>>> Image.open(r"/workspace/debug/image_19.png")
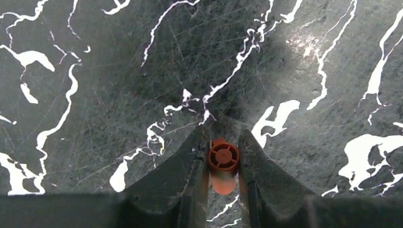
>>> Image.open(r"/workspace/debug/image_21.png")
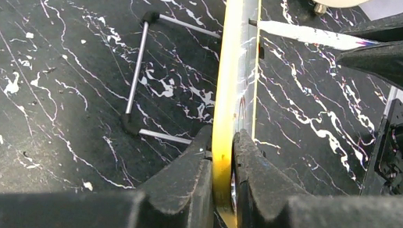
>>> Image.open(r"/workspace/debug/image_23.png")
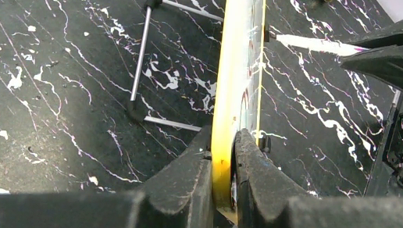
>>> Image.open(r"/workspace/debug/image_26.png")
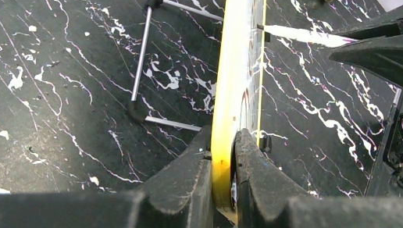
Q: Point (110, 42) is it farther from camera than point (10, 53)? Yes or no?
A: Yes
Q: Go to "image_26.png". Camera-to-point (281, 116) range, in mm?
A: Roughly 449 millimetres
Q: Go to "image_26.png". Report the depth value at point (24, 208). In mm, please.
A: Roughly 37 millimetres
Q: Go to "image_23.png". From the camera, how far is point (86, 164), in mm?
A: Roughly 314 millimetres
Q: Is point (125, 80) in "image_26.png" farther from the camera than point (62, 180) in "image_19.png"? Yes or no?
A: Yes
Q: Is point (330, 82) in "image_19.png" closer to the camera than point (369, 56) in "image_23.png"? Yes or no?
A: Yes
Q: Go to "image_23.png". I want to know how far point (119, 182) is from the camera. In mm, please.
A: Roughly 323 millimetres
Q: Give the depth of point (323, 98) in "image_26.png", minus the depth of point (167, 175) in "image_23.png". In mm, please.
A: 409 millimetres
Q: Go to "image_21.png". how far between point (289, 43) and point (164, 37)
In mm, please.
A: Roughly 225 millimetres
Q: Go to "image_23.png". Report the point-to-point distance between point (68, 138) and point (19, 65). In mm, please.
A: Roughly 78 millimetres
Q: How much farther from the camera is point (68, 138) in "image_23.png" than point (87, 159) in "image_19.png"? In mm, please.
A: 128 millimetres
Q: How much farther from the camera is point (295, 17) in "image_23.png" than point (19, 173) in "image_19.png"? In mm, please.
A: 328 millimetres
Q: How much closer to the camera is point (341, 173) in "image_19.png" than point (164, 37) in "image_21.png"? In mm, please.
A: 236 millimetres
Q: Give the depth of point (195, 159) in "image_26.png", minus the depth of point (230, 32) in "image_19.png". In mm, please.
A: -25 millimetres
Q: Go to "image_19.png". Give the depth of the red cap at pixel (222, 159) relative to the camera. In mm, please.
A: Roughly 131 millimetres
